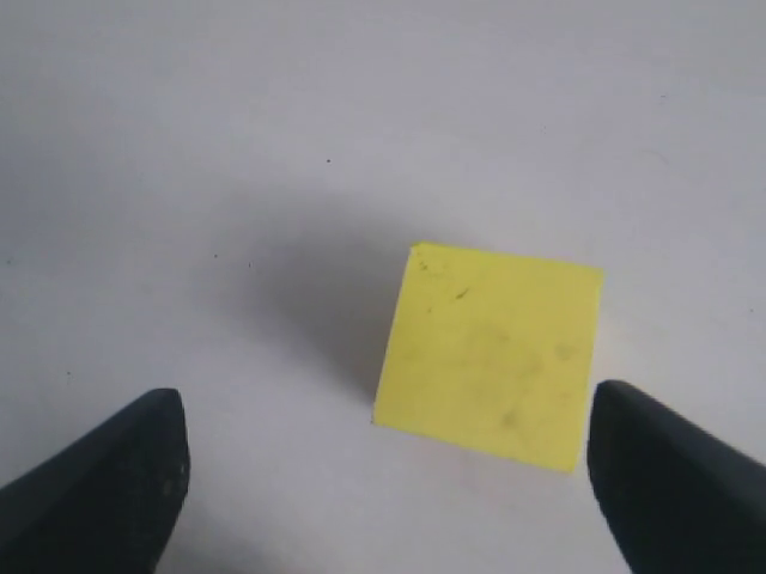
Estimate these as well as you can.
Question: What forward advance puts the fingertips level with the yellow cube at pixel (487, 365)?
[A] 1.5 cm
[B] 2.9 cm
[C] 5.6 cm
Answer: [C]

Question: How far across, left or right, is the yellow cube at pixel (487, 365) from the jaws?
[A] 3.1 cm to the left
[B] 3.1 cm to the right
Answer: [B]

